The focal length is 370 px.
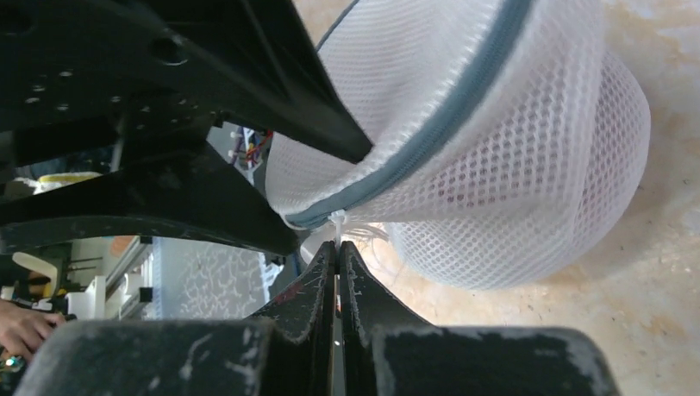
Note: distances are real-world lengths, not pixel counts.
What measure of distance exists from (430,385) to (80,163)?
0.190 m

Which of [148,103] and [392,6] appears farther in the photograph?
[392,6]

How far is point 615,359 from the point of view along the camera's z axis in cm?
19.4

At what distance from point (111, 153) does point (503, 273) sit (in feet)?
0.604

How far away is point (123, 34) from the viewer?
9.5 centimetres

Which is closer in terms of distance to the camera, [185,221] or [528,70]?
[528,70]

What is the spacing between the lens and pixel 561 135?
4.92 inches

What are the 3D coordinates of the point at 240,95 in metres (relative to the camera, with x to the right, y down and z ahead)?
(-0.035, -0.032, 0.117)

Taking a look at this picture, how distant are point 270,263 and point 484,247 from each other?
32.0 cm

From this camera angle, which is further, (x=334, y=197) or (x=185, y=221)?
(x=185, y=221)

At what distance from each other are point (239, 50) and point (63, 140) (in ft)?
0.284

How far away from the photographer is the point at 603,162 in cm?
14.2

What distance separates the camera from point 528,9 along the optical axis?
110 millimetres

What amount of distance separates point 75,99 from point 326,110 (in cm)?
8.5

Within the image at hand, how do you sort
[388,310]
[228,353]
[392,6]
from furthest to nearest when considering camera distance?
1. [392,6]
2. [388,310]
3. [228,353]

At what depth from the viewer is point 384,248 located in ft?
1.051

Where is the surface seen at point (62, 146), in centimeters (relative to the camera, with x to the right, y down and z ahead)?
(-11.9, -2.1, 15.2)

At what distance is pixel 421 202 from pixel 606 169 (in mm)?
75

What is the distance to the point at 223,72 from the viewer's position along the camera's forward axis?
0.111 meters

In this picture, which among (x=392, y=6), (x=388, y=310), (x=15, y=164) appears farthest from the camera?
(x=392, y=6)

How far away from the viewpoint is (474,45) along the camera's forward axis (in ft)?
0.368

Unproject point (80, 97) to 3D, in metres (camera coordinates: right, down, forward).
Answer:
(-0.091, -0.034, 0.124)

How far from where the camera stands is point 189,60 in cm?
10.6
